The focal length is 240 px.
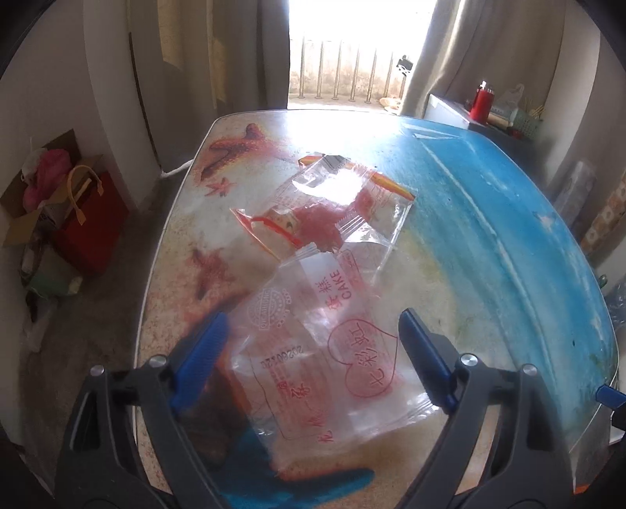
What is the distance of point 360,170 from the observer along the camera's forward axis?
0.20m

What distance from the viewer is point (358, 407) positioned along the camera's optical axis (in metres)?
0.10

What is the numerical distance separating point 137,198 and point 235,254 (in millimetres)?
990

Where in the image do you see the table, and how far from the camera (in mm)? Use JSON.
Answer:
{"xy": [509, 243], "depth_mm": 202}

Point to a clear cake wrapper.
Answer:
[333,352]

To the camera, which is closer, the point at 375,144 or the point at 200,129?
the point at 375,144

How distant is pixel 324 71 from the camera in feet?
5.22

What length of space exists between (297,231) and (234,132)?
0.804ft

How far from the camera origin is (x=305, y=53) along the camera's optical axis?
1.45 meters

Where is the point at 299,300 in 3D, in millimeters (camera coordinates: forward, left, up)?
(109, 7, -24)

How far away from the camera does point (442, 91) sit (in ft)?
2.85

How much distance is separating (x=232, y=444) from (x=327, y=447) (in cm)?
5.3

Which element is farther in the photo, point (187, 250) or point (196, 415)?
point (187, 250)

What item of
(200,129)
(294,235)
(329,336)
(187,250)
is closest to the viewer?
(329,336)

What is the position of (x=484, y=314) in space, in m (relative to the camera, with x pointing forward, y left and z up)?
(0.151, -0.136, -0.052)

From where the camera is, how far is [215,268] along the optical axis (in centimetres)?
16.5

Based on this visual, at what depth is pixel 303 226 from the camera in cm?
14.7

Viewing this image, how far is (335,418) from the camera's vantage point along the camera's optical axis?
0.09 meters

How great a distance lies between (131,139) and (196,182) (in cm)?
88.1
